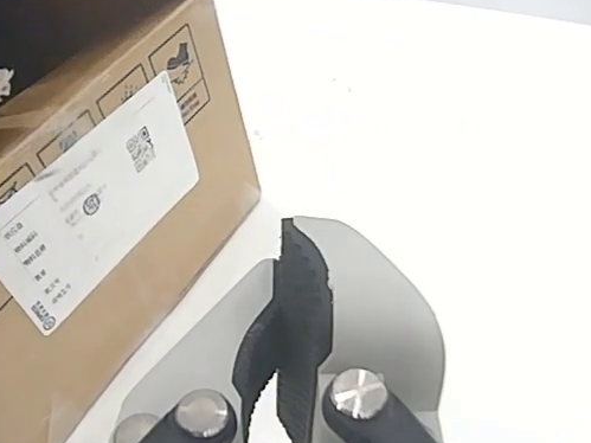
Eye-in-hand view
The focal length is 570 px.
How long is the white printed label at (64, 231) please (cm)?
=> 11.8 cm
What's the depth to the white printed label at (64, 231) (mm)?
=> 262 mm
